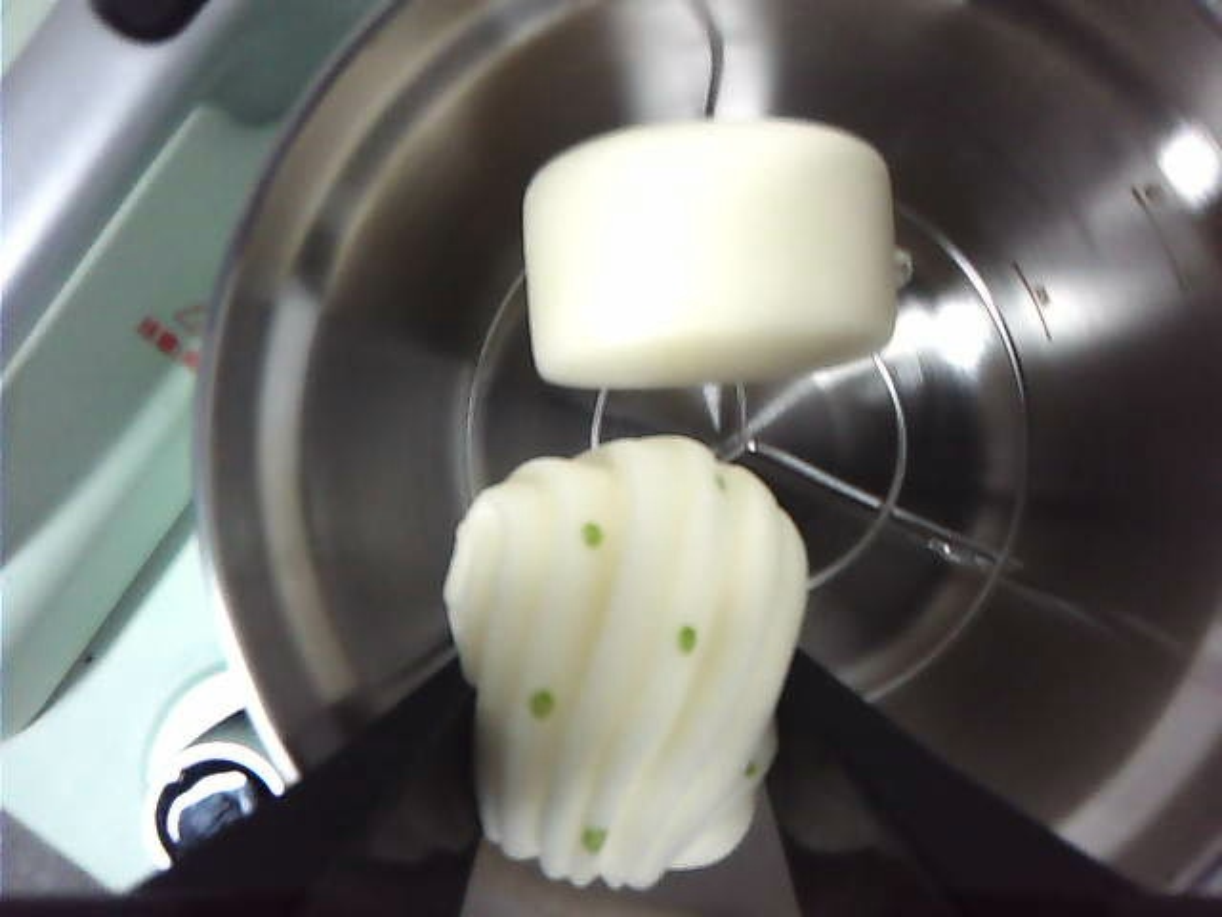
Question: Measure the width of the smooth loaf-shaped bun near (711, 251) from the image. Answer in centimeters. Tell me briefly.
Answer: Something like 3.8 centimetres.

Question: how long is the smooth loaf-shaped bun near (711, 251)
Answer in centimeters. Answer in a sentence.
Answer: My estimate is 5.9 centimetres.

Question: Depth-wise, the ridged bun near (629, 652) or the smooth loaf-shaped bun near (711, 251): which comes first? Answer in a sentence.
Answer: The ridged bun sits closer.

